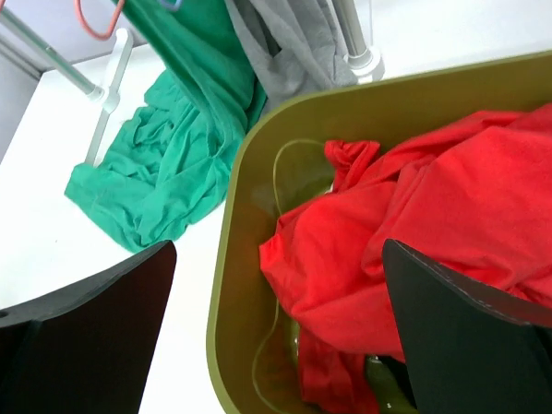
Prompt: How much is the distance from pixel 92,388 to the spot near 229,286? Reply in plain English.
Response: In the real scene, pixel 92,388 and the spot near 229,286 are separated by 195 mm, point to point.

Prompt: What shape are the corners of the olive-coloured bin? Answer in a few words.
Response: Smoothly rounded

Prompt: I'm wondering how far pixel 329,363 is from pixel 169,268. Reply in plain English.
Response: Measured point to point, pixel 169,268 and pixel 329,363 are 217 mm apart.

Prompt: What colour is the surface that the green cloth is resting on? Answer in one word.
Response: White

Prompt: Is it the case that pixel 169,268 is closer to the camera than the spot near 229,286? True or false?
Response: true

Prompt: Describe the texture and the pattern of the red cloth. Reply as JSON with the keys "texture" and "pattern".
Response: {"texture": "wrinkled", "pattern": "plain"}

